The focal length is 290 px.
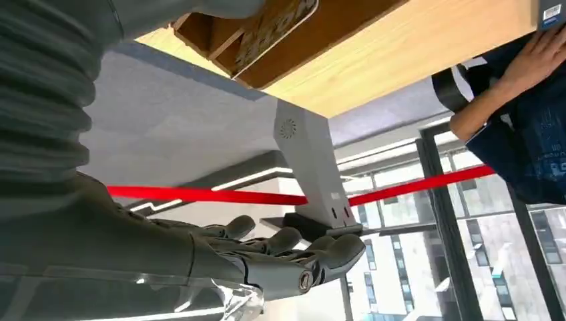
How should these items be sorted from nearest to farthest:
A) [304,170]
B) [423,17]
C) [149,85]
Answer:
[423,17] < [304,170] < [149,85]

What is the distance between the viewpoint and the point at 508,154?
0.80m

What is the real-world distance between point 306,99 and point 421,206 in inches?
138.57

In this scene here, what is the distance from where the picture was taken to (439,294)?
3.34m

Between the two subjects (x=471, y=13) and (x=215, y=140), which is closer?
(x=471, y=13)

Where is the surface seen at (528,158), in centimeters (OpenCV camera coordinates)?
(66.3, -1.0, 77.2)

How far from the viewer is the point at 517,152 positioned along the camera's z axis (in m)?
0.80

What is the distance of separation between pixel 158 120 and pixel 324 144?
1.44 meters

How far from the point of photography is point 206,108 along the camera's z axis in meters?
2.11

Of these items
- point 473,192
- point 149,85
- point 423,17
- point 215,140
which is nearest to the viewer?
point 423,17

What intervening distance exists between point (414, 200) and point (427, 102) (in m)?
1.46

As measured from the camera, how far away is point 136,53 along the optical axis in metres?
1.48

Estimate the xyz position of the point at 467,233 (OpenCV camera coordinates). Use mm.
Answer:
(2062, 790, 3211)

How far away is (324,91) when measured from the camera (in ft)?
1.64

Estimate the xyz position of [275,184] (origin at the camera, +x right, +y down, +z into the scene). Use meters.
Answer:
(-0.094, 0.245, 3.283)

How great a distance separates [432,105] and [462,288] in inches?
70.24

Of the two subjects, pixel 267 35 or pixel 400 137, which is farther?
pixel 400 137

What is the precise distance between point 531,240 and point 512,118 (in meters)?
2.52

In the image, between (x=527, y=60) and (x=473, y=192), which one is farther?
(x=473, y=192)

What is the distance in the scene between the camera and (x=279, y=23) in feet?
0.41

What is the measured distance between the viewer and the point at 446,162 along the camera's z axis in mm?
3773

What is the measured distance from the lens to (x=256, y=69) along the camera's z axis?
18.4 cm

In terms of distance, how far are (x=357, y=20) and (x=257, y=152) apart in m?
3.17
